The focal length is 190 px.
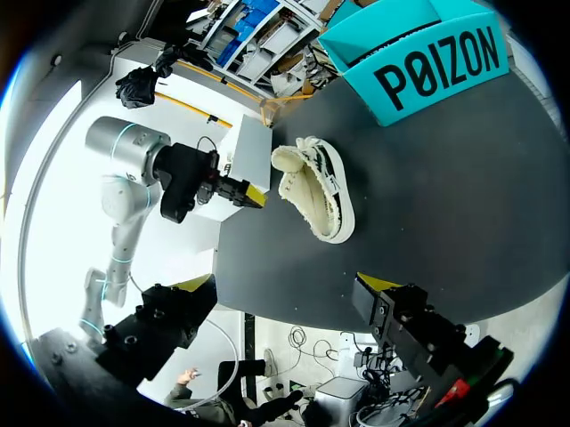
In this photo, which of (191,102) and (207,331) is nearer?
(207,331)

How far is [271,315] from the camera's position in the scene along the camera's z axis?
0.43m

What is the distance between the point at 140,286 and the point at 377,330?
1.69m

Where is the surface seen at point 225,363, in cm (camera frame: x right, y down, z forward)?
(-47.1, 118.4, 105.4)

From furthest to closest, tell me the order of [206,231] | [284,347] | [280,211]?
[206,231]
[284,347]
[280,211]

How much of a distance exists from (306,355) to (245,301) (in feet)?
3.31

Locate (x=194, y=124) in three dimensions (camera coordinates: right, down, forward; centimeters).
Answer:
(-102.3, -98.5, 175.5)

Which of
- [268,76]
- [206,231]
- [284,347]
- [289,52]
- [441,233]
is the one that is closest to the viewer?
[441,233]

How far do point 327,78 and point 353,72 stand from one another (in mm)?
1651

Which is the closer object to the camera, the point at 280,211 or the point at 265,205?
the point at 280,211

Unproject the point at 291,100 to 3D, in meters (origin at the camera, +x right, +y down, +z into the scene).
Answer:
(0.070, -1.411, 2.063)

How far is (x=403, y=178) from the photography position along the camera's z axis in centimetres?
27.3

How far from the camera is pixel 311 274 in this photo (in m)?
0.38

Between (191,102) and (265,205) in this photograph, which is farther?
(191,102)

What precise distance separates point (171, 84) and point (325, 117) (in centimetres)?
210.8

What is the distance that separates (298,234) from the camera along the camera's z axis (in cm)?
44.0

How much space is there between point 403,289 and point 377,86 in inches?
12.30

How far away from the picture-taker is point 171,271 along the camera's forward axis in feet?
4.34

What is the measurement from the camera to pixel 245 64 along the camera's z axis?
1.62 m

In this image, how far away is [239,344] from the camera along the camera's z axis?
151.7cm

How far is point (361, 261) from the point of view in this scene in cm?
30.0

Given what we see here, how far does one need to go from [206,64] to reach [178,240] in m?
1.81

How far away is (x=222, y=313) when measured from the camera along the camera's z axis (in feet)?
5.00
